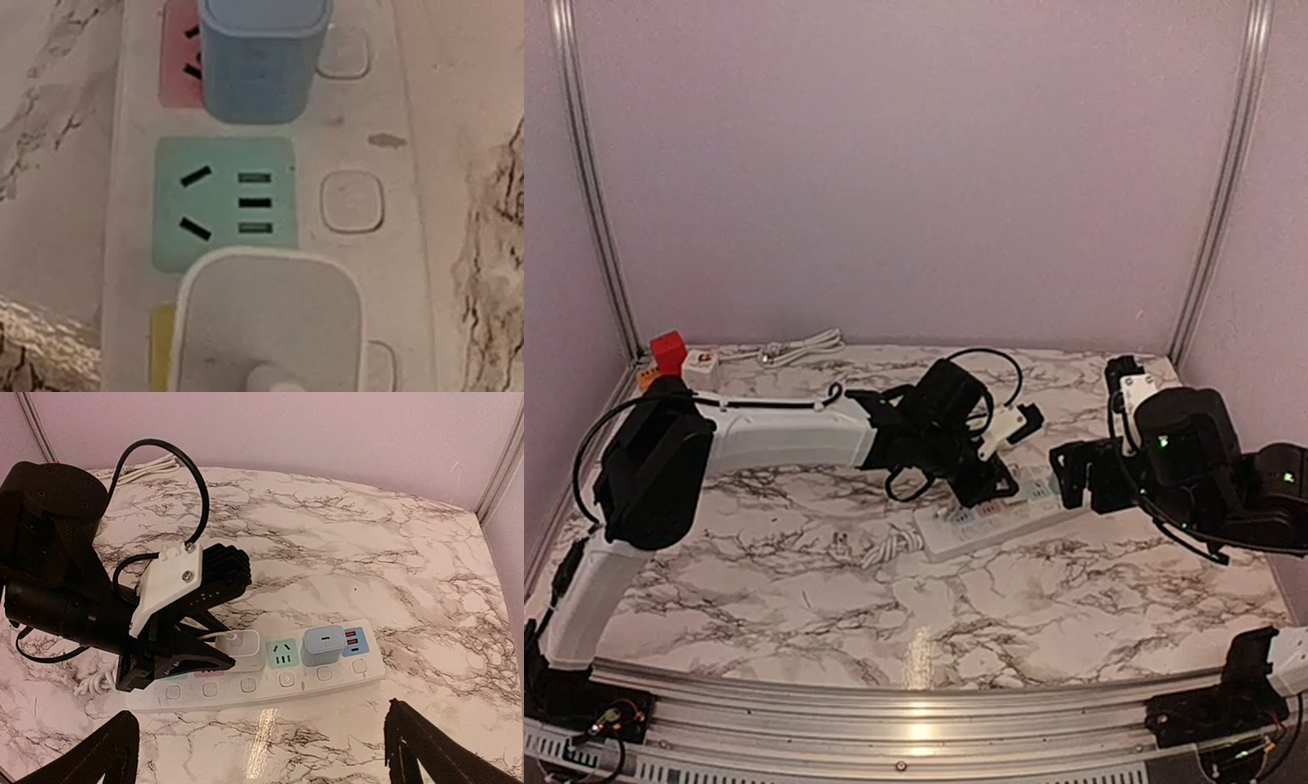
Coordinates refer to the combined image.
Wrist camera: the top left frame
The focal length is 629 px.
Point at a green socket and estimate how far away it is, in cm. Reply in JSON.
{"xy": [225, 203], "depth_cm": 14.9}
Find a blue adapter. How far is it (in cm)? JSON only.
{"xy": [266, 0], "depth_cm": 12.4}
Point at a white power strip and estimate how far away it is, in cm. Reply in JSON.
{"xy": [400, 99], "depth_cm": 16.3}
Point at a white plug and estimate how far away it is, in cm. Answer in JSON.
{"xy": [266, 385], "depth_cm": 7.6}
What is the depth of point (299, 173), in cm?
15.3
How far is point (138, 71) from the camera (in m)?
0.16
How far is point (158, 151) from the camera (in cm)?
15.4
